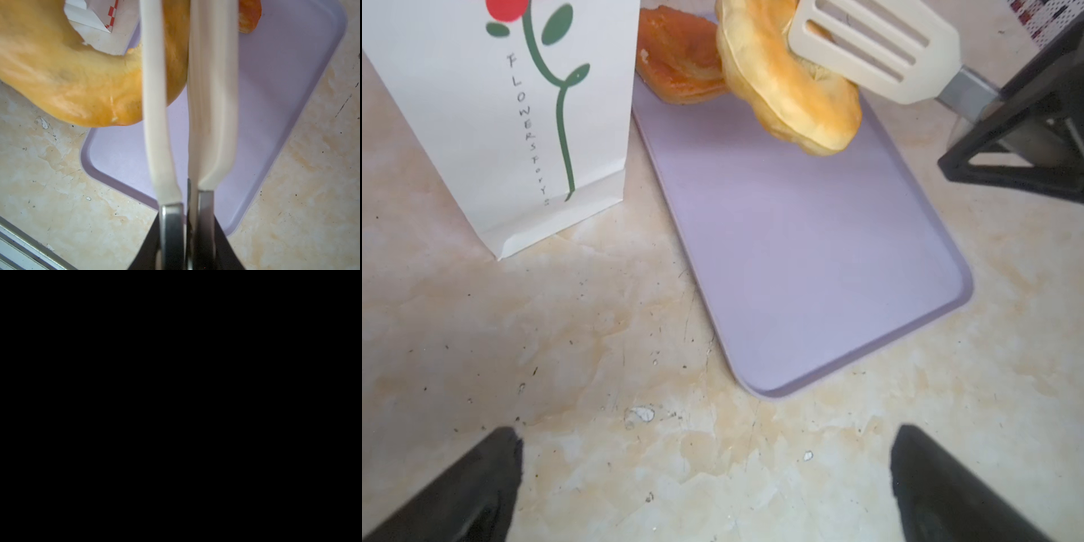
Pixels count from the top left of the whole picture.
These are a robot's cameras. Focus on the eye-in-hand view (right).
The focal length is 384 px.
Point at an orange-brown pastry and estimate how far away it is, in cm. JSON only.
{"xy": [678, 54], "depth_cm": 36.6}
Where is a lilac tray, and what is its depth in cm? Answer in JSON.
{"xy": [801, 249], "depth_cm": 35.1}
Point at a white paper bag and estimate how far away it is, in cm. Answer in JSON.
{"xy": [435, 71], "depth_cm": 14.8}
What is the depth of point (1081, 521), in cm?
31.2
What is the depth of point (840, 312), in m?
0.335
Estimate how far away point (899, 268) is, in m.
0.368
